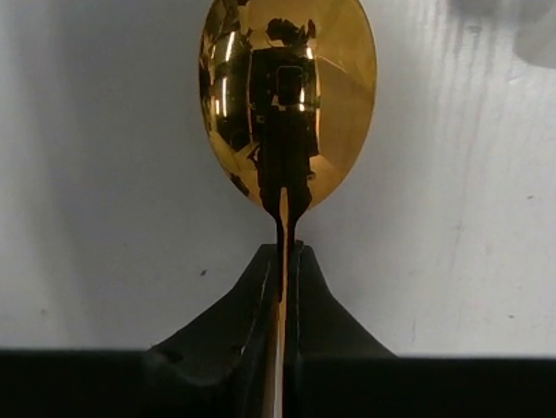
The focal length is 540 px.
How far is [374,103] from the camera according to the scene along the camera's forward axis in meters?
0.12

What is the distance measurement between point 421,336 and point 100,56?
0.12 meters

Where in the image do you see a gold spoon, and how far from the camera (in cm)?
(288, 65), 11.4 cm

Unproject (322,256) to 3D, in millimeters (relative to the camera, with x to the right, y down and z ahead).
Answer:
(13, 14, 155)

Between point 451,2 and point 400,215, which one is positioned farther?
point 400,215

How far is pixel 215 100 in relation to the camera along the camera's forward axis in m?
0.12

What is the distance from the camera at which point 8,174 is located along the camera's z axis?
0.487ft

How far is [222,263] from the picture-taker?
0.16m

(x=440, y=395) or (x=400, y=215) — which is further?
(x=400, y=215)

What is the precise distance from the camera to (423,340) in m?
0.17

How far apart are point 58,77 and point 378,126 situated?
0.08m

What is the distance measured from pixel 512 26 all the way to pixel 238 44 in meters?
0.06

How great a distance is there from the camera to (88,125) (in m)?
0.14

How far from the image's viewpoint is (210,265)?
0.520ft

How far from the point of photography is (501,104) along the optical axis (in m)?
0.13

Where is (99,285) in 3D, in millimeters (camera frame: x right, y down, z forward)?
(-53, 23, 165)

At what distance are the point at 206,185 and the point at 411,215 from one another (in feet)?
0.19
